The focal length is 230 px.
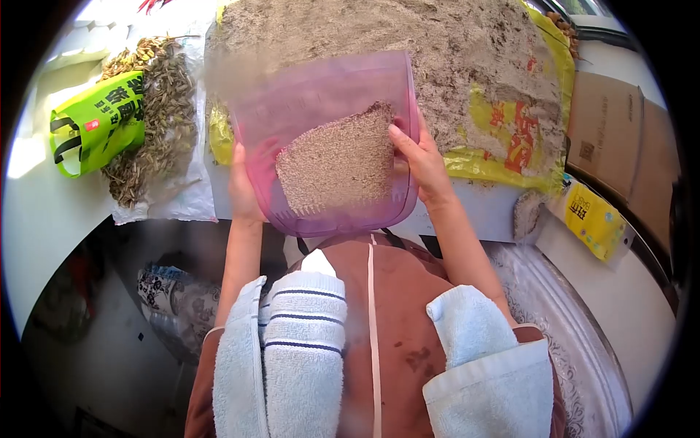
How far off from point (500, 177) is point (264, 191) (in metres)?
0.571

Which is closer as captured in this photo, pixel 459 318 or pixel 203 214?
pixel 459 318

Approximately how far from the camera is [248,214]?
11.59 inches

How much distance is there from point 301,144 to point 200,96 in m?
0.288

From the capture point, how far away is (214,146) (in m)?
0.392

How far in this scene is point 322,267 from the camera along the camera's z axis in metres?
0.219

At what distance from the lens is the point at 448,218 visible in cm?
27.5

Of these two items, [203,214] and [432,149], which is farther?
[203,214]

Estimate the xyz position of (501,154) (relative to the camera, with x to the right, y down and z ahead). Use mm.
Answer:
(409, -201, 455)

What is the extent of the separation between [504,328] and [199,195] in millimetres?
614

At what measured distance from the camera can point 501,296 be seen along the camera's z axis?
0.273m

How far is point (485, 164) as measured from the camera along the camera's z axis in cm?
46.8

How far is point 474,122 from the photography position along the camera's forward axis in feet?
1.381

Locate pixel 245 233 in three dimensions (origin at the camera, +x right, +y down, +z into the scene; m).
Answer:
(-0.145, 0.002, 0.305)

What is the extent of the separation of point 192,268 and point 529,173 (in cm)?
168.0

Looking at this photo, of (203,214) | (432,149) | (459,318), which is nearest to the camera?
(459,318)

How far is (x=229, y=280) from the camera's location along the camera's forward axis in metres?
0.303

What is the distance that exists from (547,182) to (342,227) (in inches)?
26.51

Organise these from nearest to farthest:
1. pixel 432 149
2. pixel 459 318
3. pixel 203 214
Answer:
1. pixel 459 318
2. pixel 432 149
3. pixel 203 214

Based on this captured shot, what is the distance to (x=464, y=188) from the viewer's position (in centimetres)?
50.6

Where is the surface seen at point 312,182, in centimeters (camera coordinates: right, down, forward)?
(-5.2, -8.0, 35.9)

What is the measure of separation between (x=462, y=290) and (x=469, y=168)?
16.33 inches
